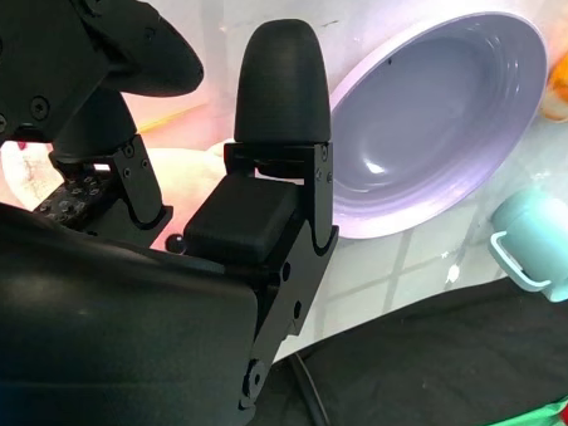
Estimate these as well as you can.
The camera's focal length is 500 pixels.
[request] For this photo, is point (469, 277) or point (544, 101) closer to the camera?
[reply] Looking at point (469, 277) and point (544, 101), what sits nearer the lens is point (544, 101).
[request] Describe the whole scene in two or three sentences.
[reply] Black robotic gripper fingers fill the left side of the view, above a shiny pale surface. A lavender oval bowl sits near the top right, with a light teal mug and part of an orange object close to the right edge. Dark fabric or a similar dark surface covers the lower right, and a bright pinkish area shows behind the fingers.
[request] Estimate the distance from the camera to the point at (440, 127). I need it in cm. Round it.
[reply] From the viewpoint of this photo, the point at (440, 127) is 39 cm away.
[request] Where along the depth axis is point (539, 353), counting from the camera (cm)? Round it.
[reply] The camera sees point (539, 353) at a depth of 92 cm.
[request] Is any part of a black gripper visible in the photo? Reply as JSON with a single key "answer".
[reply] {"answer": "yes"}
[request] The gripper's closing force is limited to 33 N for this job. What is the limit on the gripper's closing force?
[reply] The closing force is limited to 33 N.
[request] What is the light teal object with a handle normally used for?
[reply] Holding drinks
